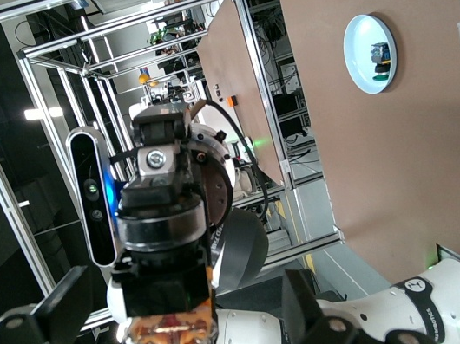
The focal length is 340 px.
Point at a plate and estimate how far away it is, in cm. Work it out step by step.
Position in the image: (367, 30)
Endpoints: (370, 16), (370, 93)
Apparent span = 93 - 16 = 77 px
True span ≈ 17.7 cm
Depth = focal length × true span / apparent span = 340 × 17.7 / 77 = 78.2 cm
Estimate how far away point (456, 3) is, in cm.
53.4
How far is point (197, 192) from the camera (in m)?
0.27
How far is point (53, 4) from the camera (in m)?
1.12
